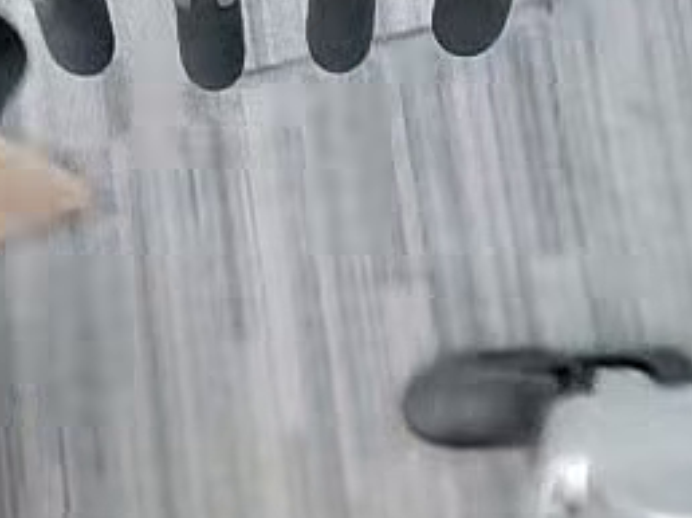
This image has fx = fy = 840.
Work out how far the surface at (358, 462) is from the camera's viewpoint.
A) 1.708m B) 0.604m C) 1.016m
B
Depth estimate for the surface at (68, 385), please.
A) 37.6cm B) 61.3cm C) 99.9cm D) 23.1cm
B
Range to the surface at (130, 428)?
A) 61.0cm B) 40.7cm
A
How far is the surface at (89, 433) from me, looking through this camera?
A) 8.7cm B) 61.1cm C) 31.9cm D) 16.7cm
B
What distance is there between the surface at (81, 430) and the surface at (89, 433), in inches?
0.3in.
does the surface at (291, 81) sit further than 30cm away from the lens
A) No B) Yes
B
